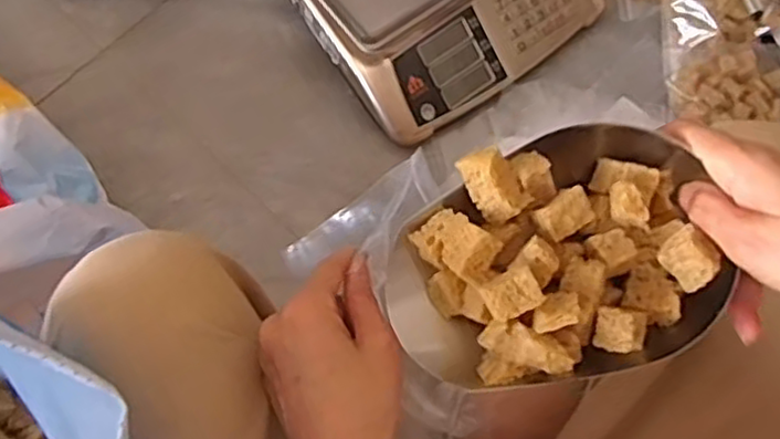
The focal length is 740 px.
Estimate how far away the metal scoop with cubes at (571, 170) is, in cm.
36.6
